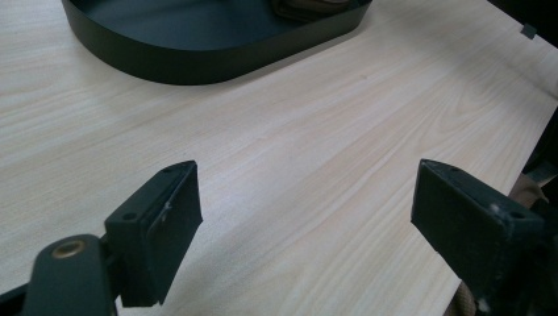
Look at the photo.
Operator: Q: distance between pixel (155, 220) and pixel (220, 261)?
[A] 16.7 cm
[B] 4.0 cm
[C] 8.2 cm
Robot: [C] 8.2 cm
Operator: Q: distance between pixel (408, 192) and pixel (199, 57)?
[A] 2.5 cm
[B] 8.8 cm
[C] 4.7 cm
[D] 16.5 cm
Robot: [D] 16.5 cm
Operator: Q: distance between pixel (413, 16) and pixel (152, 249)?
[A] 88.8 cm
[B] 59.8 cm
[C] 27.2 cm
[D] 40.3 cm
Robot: [D] 40.3 cm
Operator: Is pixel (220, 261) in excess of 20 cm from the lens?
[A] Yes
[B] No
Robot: [B] No
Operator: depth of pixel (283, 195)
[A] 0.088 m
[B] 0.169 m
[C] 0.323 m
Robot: [B] 0.169 m
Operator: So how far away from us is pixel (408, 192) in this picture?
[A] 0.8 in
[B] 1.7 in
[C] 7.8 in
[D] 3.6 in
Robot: [C] 7.8 in
